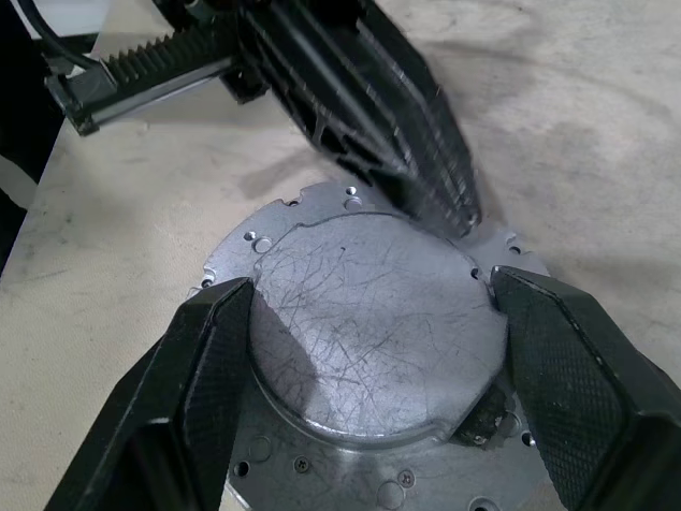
real distance the spot at [377, 361] to the spot at [477, 258]: 37 millimeters
the spot at [75, 177] camera distance: 174 millimeters
depth at the spot at [32, 400]: 126 millimeters
